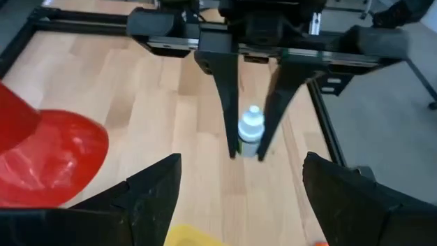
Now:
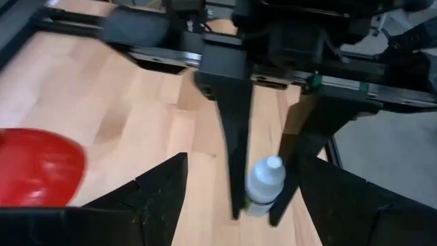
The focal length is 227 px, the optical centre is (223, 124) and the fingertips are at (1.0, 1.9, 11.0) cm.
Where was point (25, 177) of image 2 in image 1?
[59, 152]
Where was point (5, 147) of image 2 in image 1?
[40, 126]
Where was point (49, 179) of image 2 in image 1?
[78, 153]
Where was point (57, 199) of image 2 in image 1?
[86, 170]
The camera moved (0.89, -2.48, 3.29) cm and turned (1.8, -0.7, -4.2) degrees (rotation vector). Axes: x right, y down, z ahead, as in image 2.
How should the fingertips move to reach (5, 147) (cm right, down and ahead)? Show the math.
In image 1: (40, 126)
Lens distortion: small
Corrected for the turn = (40, 126) rotated by (-1.8, 0.7, 4.2) degrees = (45, 120)
Disparity in x = 45 − 5 = 40 px
Pixels from centre = 45 − 223 = -178 px
Depth = (focal length × move right − pixels from centre × move ahead) ÷ disparity = (227 × 0.89 − (-178) × 3.29) ÷ 40 = (202.03 − (-585.62)) ÷ 40 = 787.65 ÷ 40 = 19.7 cm
Right of the camera ≈ -19.2 cm
Down from the camera ≈ 2.0 cm
From the fingertips = (right, down, depth) − fingertips = (-19.2, 2.0, 19.7) − (1.0, 1.9, 11.0) = (-20.2, 0.1, 8.7) cm
Would closing now pinch that exact spot? no
